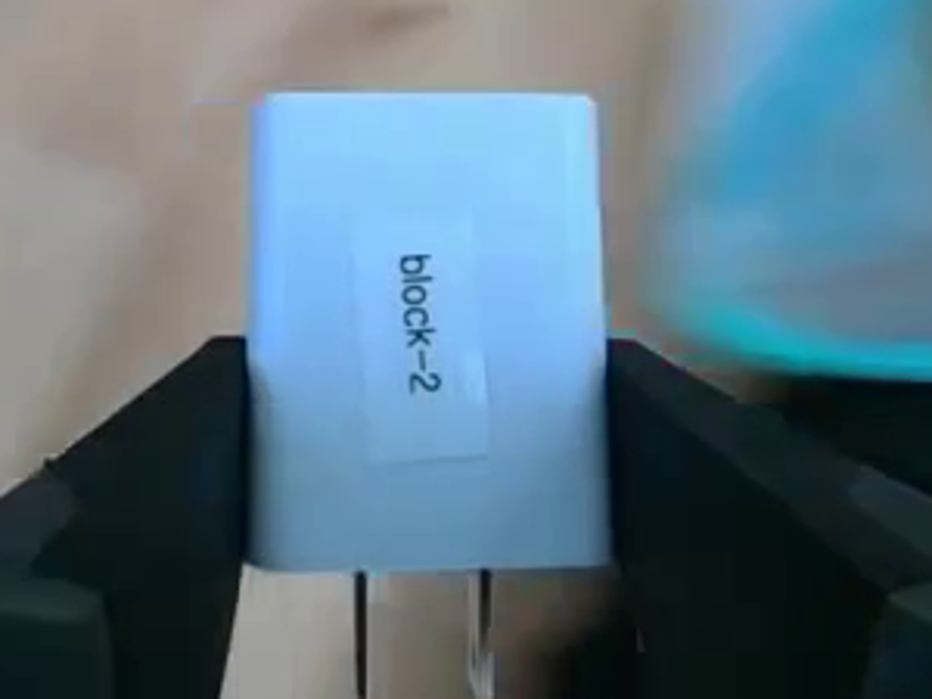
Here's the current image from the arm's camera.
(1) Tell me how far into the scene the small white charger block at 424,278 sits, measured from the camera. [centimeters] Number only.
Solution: 9.8
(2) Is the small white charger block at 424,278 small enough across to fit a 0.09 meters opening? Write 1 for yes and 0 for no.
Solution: 1
